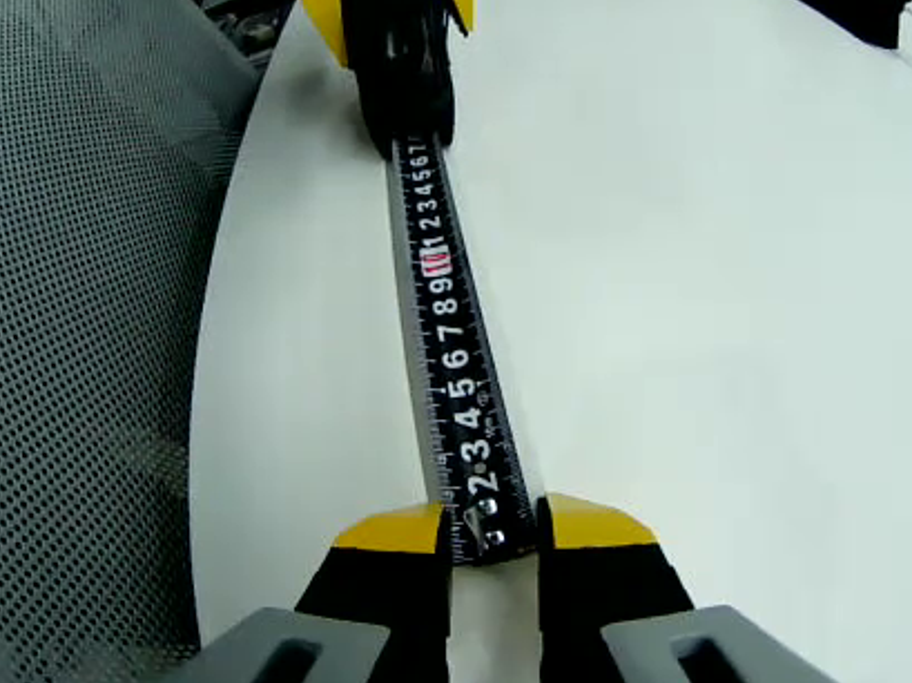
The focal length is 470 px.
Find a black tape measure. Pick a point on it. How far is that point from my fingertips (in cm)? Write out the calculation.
Where the fingertips would meet: pixel (495, 497), depth ≈ 12.5 cm
Black tape measure: pixel (460, 414), depth ≈ 13.9 cm
Forward = object depth − fingertip depth = 13.9 − 12.5 = 1.4 cm
Right of the fingertips ≈ -1.0 cm
Down from the fingertips ≈ -2.2 cm
Total distance = √(forward² + right² + down²) = √(1.4² + (-1.0)² + (-2.2)²) = 2.8 cm
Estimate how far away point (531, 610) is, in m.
0.11
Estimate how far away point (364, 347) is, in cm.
16.5
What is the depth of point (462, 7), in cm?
20.4
